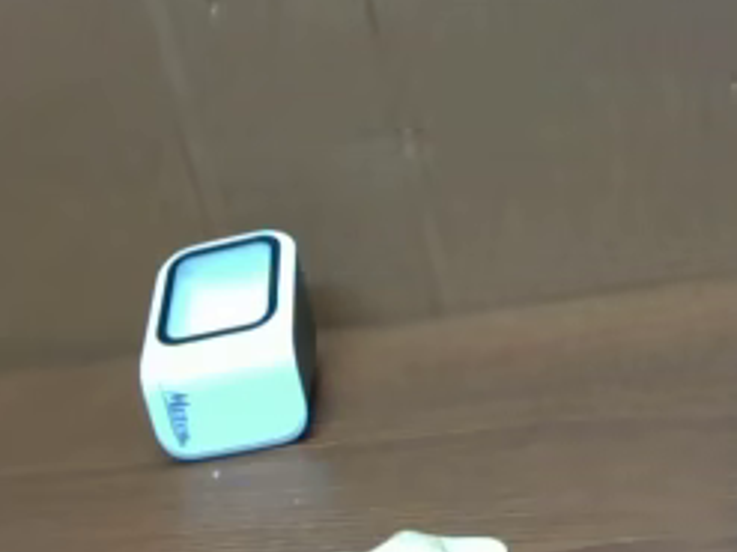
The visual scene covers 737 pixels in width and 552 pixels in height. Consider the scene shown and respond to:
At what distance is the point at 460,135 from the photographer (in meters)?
0.609

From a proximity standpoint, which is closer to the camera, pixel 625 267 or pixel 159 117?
pixel 625 267

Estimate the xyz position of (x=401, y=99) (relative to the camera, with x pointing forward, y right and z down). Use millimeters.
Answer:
(608, 20, -107)

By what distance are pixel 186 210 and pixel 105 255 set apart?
0.079m

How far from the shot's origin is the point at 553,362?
54.9cm

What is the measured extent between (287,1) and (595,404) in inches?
11.95

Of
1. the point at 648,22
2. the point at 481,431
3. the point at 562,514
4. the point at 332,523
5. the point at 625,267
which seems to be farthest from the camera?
the point at 625,267

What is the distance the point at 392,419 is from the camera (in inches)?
21.00

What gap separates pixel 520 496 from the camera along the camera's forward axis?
434 millimetres

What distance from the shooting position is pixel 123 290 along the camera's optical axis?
71.7cm

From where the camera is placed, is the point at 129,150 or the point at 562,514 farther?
the point at 129,150

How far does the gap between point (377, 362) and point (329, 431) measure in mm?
82

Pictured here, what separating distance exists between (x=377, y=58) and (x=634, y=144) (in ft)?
0.529

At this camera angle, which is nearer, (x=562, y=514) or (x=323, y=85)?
(x=562, y=514)

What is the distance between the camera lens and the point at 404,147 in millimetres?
620

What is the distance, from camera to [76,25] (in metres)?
0.644

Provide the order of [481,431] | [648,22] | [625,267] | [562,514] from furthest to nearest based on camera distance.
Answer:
[625,267] > [648,22] > [481,431] > [562,514]

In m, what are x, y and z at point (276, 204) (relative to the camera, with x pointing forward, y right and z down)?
(0.657, -0.062, -0.047)

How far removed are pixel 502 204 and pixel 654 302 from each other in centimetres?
11.1

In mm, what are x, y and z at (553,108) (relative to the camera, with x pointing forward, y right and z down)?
(588, 109, -97)

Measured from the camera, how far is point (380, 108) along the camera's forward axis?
2.016 feet

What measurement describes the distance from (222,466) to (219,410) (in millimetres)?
32

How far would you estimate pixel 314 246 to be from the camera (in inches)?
26.07
